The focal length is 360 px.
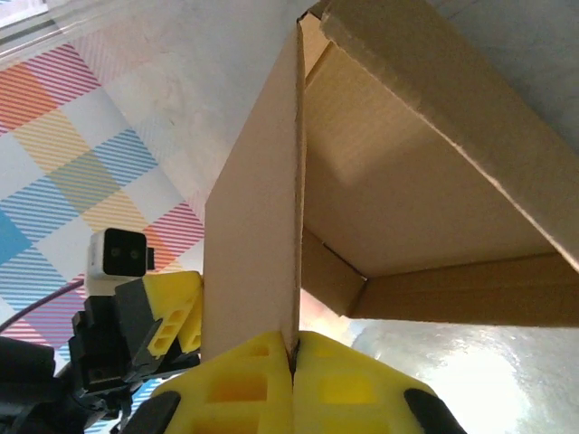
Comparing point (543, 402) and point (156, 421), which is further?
point (543, 402)

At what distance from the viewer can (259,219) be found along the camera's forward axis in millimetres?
122

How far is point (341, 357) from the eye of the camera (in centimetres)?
7.6

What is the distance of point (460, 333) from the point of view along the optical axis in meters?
0.262

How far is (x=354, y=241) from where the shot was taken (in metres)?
0.271

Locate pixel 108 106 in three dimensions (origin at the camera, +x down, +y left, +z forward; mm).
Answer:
(-211, 333, 664)

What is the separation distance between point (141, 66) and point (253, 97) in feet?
0.698

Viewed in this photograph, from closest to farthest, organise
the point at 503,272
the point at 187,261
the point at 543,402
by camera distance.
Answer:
the point at 503,272, the point at 543,402, the point at 187,261

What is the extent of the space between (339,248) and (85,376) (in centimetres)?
20.7

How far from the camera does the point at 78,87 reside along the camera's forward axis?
0.640 meters

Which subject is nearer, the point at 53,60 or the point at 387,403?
the point at 387,403

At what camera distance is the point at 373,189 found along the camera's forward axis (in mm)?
212

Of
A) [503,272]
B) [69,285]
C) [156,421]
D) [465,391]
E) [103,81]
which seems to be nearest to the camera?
[156,421]

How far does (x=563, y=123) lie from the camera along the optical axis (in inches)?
5.02

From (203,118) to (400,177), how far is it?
9.62 inches

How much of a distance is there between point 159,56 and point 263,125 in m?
0.286

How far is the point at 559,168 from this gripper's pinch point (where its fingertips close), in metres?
0.102

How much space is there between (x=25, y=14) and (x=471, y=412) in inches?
31.99

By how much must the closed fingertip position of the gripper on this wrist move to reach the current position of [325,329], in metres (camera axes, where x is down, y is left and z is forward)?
(0.126, -0.056, 0.421)

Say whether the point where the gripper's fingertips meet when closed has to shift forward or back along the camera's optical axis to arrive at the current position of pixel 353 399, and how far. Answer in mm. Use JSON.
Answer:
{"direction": "back", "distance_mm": 20}

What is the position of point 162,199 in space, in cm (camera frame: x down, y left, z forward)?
(-3.8, 24.7, 71.3)

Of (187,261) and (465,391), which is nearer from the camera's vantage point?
(465,391)

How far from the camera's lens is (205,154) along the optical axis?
0.431 metres

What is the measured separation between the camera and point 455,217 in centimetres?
18.5

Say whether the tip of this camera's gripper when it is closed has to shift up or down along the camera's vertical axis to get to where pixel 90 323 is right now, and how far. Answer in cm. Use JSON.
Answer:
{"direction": "down", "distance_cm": 4.2}

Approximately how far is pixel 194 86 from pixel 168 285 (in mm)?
194

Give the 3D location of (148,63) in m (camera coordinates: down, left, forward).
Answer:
(-0.168, 0.149, 0.384)
